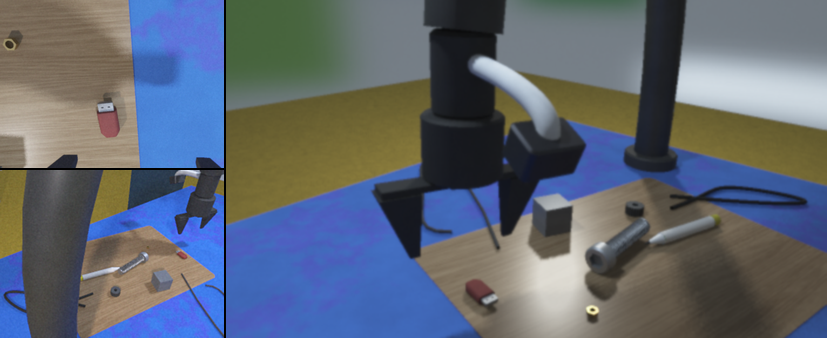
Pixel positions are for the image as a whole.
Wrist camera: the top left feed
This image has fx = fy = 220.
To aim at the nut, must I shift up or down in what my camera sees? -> up
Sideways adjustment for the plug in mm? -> left: 28 mm
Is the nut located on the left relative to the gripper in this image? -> yes
